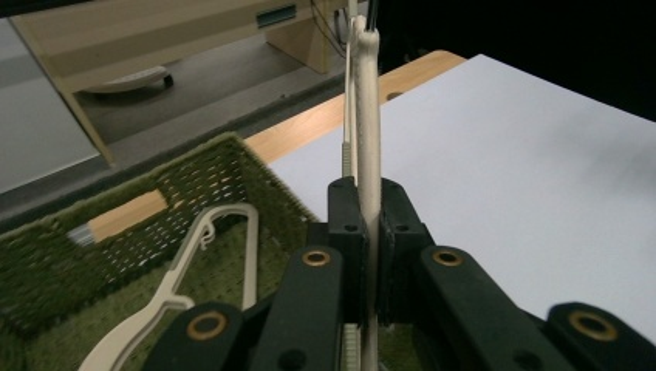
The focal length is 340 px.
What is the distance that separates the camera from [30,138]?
3.749 ft

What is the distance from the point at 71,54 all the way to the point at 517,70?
1.346 metres

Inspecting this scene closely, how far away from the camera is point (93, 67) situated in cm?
118.6

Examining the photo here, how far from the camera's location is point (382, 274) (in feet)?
0.277

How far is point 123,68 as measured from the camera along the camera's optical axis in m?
1.249

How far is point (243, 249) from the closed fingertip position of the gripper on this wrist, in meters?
0.298

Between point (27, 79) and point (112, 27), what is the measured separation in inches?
12.28

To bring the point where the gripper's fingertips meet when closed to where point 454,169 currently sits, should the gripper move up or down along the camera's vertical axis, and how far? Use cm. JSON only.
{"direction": "up", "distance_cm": 3.2}

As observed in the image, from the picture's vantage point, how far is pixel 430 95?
62.6 centimetres

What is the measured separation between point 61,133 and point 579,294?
4.974 feet

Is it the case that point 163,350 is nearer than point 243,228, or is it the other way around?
point 163,350

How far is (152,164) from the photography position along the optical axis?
1.385 metres

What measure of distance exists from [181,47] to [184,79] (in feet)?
1.805

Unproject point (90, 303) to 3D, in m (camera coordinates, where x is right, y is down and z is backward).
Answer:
(-0.241, 0.120, -0.337)

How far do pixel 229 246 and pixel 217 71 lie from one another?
5.810 feet

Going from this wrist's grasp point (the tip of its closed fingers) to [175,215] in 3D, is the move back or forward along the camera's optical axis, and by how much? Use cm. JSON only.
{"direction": "forward", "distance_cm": 24.3}

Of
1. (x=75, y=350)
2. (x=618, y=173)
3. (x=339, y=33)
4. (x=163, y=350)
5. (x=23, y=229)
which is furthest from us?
(x=339, y=33)

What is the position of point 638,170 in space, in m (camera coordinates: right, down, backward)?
(0.451, -0.022, -0.485)

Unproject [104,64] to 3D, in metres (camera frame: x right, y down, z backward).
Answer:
(-0.809, -0.439, -1.201)

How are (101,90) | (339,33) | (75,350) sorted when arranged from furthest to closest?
(339,33), (101,90), (75,350)

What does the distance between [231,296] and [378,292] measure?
0.969 feet

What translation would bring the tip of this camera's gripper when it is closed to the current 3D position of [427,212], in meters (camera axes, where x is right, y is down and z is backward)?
(0.118, 0.027, -0.320)

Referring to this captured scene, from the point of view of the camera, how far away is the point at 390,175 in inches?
18.87

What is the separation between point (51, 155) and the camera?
3.989 ft

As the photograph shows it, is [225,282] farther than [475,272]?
Yes

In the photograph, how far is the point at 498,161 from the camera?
0.500m

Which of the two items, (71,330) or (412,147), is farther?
(412,147)
